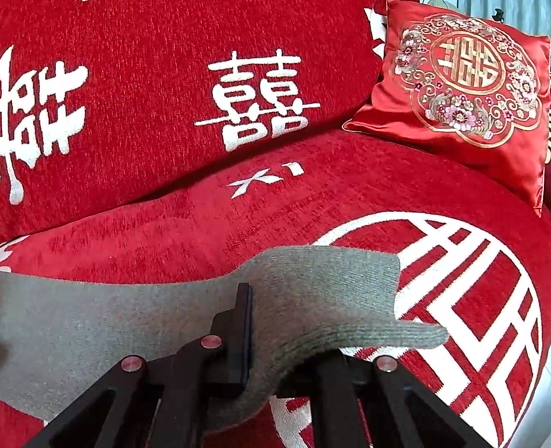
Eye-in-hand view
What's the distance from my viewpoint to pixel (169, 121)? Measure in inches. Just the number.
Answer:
11.7
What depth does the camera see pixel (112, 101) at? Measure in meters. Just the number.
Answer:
0.249
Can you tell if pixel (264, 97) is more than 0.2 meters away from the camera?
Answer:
yes
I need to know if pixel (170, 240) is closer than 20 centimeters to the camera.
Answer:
no
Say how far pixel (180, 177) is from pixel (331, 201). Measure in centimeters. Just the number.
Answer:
20.4
